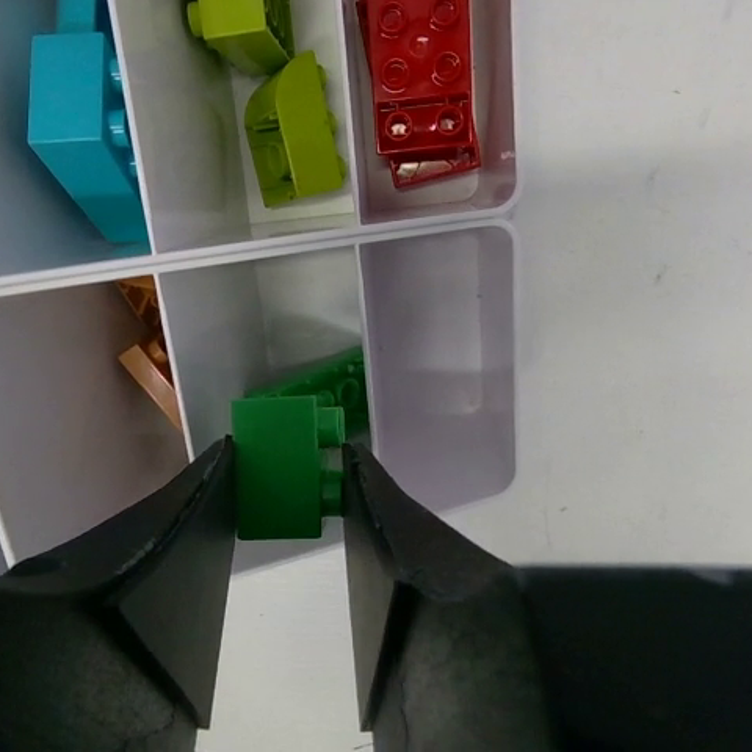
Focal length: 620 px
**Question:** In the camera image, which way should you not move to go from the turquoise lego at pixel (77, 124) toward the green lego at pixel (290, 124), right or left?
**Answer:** left

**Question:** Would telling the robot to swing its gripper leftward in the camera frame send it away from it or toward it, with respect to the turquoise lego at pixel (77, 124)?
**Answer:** toward it

